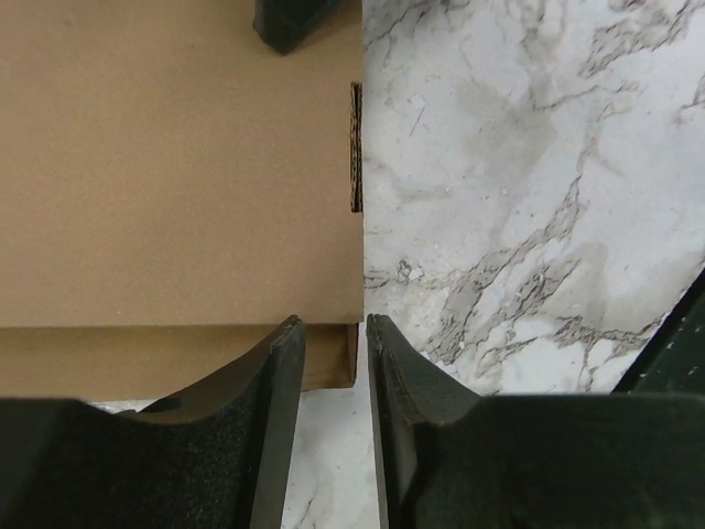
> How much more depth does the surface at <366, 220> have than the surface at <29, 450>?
161 millimetres
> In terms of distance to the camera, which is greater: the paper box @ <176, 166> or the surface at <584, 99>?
The surface at <584, 99>
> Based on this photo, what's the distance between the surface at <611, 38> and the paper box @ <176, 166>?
221 millimetres
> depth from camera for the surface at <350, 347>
177 millimetres
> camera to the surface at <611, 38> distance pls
218 millimetres
